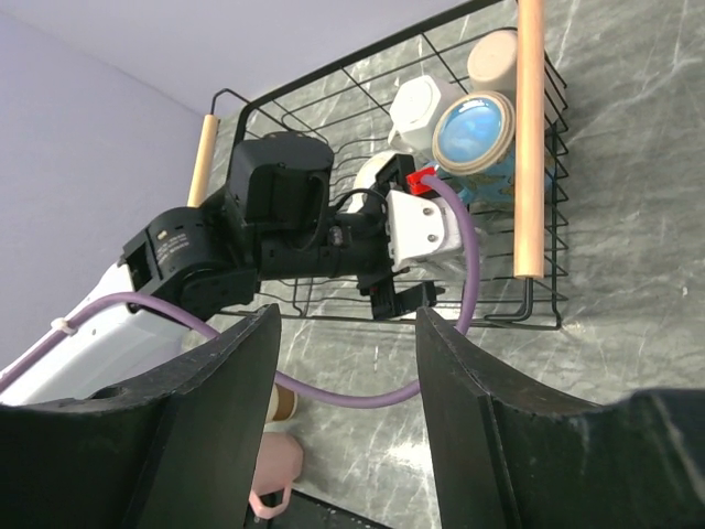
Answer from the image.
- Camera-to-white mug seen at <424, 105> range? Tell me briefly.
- Maybe 0.439 m.
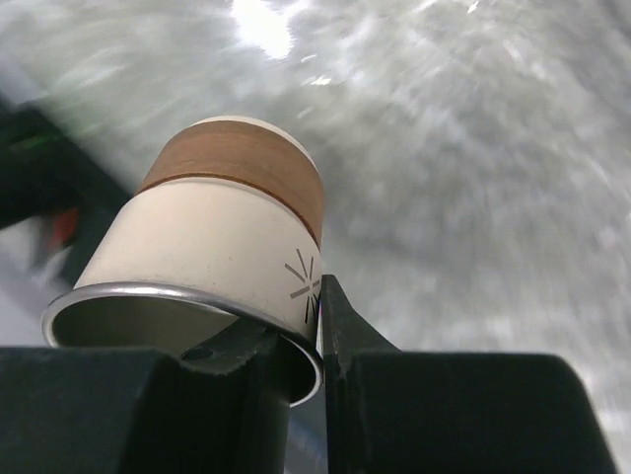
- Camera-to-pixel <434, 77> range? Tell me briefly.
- Maybe 0.180 m.
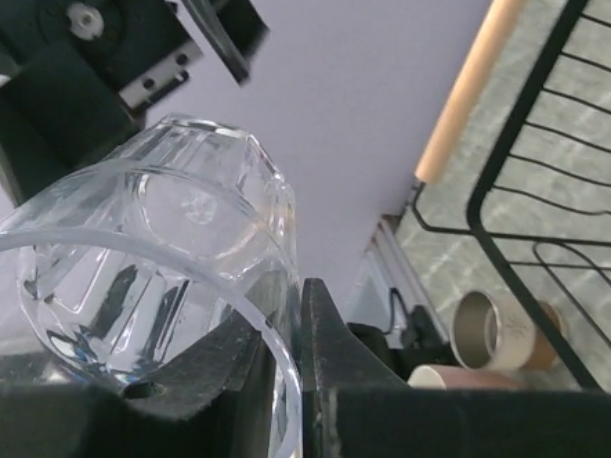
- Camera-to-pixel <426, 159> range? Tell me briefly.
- Maybe 0.404 m.
